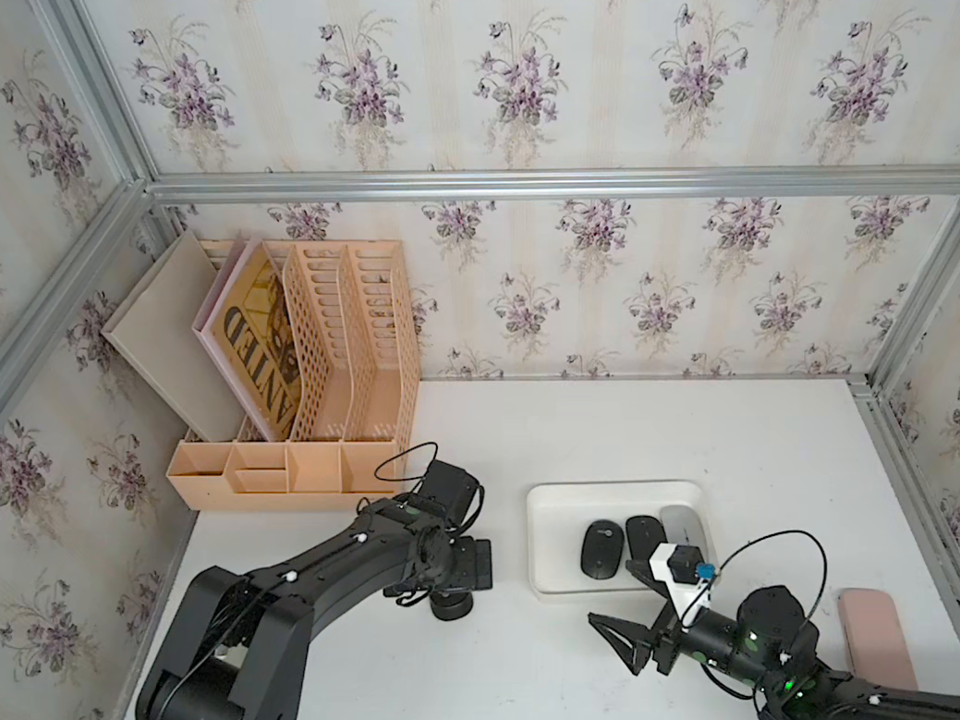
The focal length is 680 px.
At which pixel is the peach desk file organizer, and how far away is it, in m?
(287, 372), 1.066 m
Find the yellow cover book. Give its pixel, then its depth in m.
(250, 330), 0.966 m
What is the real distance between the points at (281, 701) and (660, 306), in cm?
90.6
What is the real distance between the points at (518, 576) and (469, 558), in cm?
15.8
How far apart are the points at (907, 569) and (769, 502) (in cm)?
21.5
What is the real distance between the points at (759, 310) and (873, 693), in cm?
73.9
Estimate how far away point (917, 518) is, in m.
1.070
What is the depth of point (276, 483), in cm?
102.4
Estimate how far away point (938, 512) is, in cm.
111.4
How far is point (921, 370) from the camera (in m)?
1.170
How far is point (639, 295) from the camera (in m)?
1.153
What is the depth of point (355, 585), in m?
0.566
